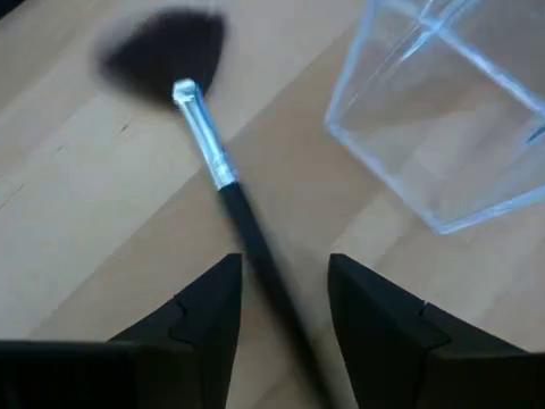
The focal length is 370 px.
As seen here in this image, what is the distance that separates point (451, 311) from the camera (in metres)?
0.106

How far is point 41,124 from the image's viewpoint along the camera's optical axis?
11.1 cm

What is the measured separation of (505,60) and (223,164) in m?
0.101

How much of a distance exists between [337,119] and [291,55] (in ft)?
0.091

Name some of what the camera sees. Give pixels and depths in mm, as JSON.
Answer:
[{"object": "fan-headed brush", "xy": [165, 51], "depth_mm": 121}, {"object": "organizer", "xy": [467, 102], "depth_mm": 124}]

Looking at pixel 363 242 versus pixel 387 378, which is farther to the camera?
pixel 363 242

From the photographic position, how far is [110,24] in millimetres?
122

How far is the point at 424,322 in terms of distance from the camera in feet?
0.219

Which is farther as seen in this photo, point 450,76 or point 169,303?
point 450,76

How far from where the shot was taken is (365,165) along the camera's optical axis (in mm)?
116

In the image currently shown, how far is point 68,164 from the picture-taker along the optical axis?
108 mm

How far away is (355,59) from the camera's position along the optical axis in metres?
0.126

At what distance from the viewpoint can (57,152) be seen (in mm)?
109

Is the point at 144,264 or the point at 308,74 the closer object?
the point at 144,264

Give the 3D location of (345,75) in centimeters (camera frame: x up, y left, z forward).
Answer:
(4.2, -2.4, 12.4)

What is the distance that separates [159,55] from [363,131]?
0.235 feet

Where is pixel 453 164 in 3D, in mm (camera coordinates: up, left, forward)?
(12, -56, 118)

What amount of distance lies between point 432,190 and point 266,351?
0.068 m
